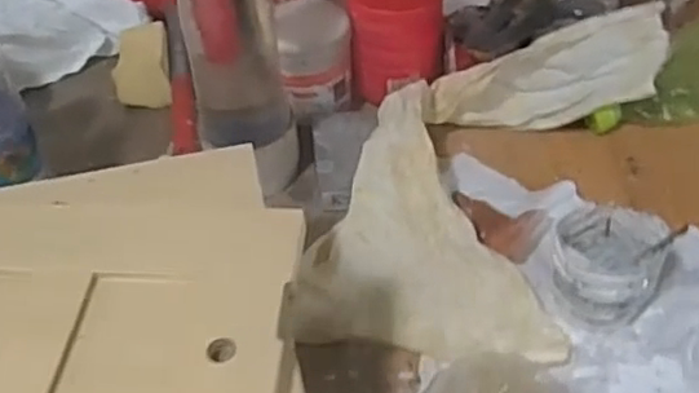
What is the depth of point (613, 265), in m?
0.514
